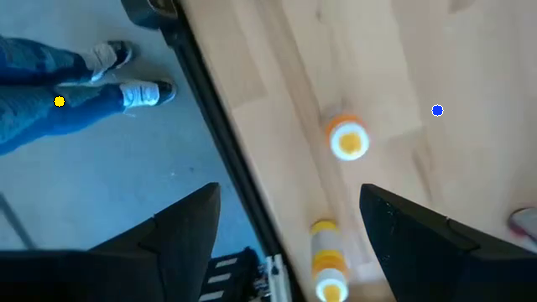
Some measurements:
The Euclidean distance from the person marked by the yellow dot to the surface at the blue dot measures 94.1cm.
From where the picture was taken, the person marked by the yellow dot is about 78.8cm away.
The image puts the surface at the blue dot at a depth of 27.3cm.
